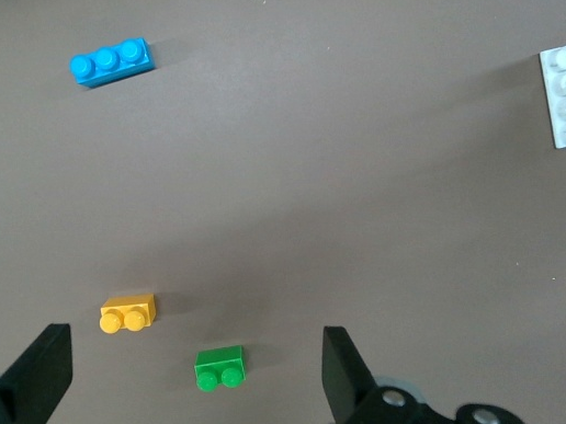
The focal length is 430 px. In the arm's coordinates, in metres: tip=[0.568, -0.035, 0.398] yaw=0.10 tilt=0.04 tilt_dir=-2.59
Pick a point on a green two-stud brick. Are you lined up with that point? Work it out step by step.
Green two-stud brick: pixel (218, 366)
Going straight down, the gripper lands at: (230, 188)
Error right in the picture ≈ -0.018 m
Error up in the picture ≈ -0.225 m
Picture right, in the arm's axes = (cos(yaw), sin(yaw)) = (cos(0.10), sin(0.10)) = (0.995, 0.100)
Picture up, in the arm's axes = (-sin(yaw), cos(yaw)) = (-0.100, 0.995)
Move = error right · picture right + error up · picture up = -0.018 · (0.995, 0.100) + (-0.225) · (-0.100, 0.995) = (0.005, -0.226) m
Goal = tip + move = (0.568, -0.035) + (0.005, -0.226) = (0.573, -0.261) m
Length of the move = √(0.005² + (-0.226)²) = 0.226 m
Lined up (within 0.02 m)? 0.226 ≥ 0.02, so no
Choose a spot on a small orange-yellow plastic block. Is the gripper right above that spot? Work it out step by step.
Small orange-yellow plastic block: pixel (133, 312)
Going straight down, the gripper lands at: (230, 188)
Error right in the picture ≈ -0.122 m
Error up in the picture ≈ -0.147 m
Picture right, in the arm's axes = (cos(yaw), sin(yaw)) = (cos(0.10), sin(0.10)) = (0.995, 0.100)
Picture up, in the arm's axes = (-sin(yaw), cos(yaw)) = (-0.100, 0.995)
Move = error right · picture right + error up · picture up = -0.122 · (0.995, 0.100) + (-0.147) · (-0.100, 0.995) = (-0.107, -0.158) m
Goal = tip + move = (0.568, -0.035) + (-0.107, -0.158) = (0.461, -0.193) m
Length of the move = √((-0.107)² + (-0.158)²) = 0.191 m
Lined up (within 0.02 m)? 0.191 ≥ 0.02, so no
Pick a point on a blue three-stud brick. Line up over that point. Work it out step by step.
Blue three-stud brick: pixel (126, 59)
Going straight down, the gripper lands at: (230, 188)
Error right in the picture ≈ -0.123 m
Error up in the picture ≈ 0.166 m
Picture right, in the arm's axes = (cos(yaw), sin(yaw)) = (cos(0.10), sin(0.10)) = (0.995, 0.100)
Picture up, in the arm's axes = (-sin(yaw), cos(yaw)) = (-0.100, 0.995)
Move = error right · picture right + error up · picture up = -0.123 · (0.995, 0.100) + 0.166 · (-0.100, 0.995) = (-0.139, 0.153) m
Goal = tip + move = (0.568, -0.035) + (-0.139, 0.153) = (0.429, 0.118) m
Length of the move = √((-0.139)² + 0.153²) = 0.207 m
Lined up before the move (within 0.02 m)? 0.207 ≥ 0.02, so no
